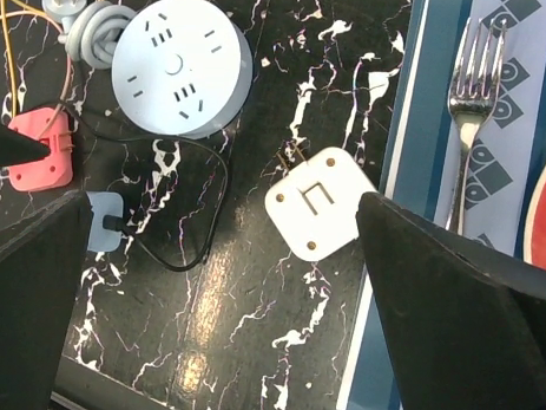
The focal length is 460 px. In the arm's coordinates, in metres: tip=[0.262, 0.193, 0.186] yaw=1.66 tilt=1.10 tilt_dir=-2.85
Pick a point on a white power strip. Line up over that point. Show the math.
White power strip: pixel (311, 206)
Where the gripper would land: (320, 215)
Offset right in the picture: about -0.005 m
Offset up in the picture: about 0.005 m
Picture right, in the arm's axes = (cos(yaw), sin(yaw)) = (cos(1.66), sin(1.66)) = (-0.089, 0.996)
Picture up, in the arm's axes = (-sin(yaw), cos(yaw)) = (-0.996, -0.089)
Move = offset right * picture right + offset up * picture up = -0.005 * (-0.089, 0.996) + 0.005 * (-0.996, -0.089) = (-0.005, -0.005) m
Target = tip + move = (0.262, 0.193) + (-0.005, -0.005) = (0.257, 0.188) m
Length of the move = sqrt((-0.005)^2 + (-0.005)^2) = 0.007 m
Lined up before moving (within 0.02 m)? 0.007 < 0.02, so yes
